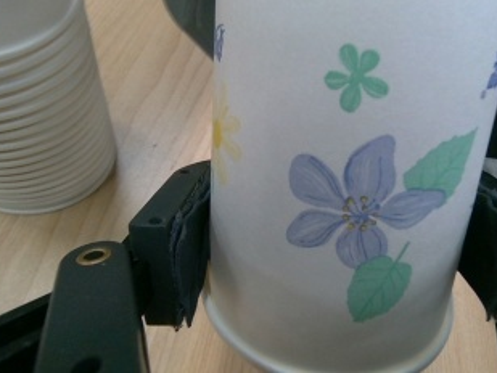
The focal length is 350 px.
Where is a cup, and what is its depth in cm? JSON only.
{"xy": [361, 69], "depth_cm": 5.5}
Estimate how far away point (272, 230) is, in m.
0.068
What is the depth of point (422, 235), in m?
0.067
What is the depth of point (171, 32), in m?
0.255
